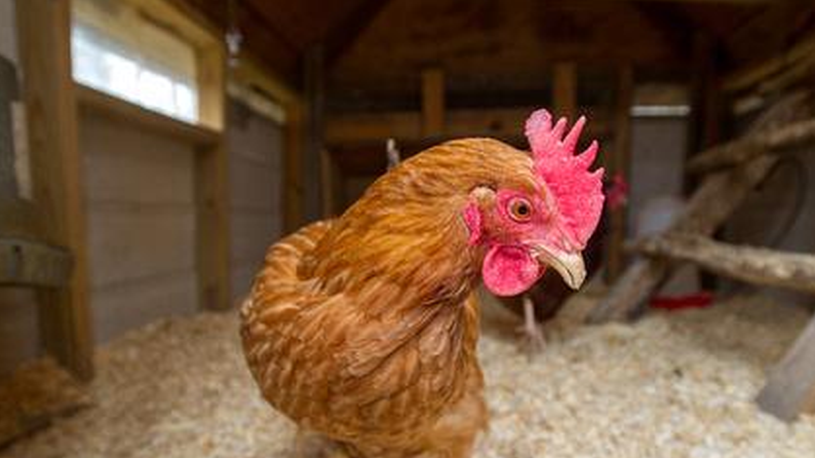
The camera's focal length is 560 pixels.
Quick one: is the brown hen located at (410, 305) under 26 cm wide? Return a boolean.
True
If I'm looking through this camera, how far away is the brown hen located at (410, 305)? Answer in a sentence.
The brown hen located at (410, 305) sits about 38 cm away.
